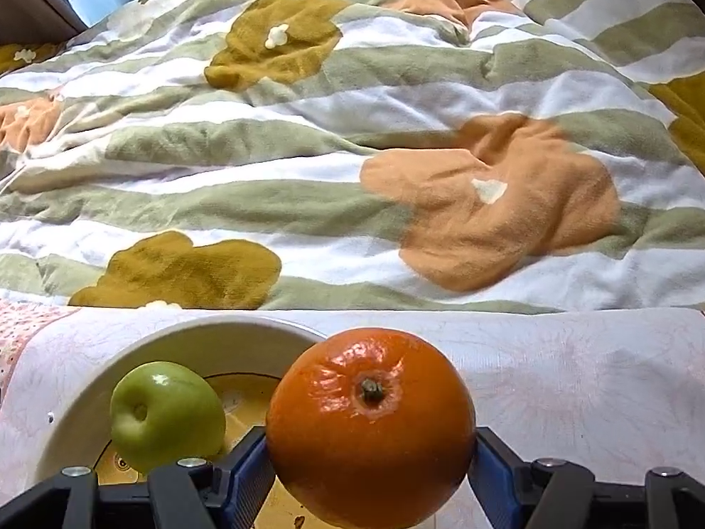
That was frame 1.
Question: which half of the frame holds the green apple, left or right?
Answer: left

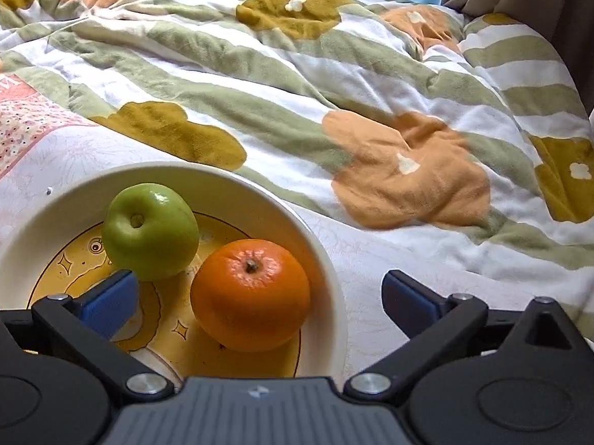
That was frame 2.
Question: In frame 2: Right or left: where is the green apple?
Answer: left

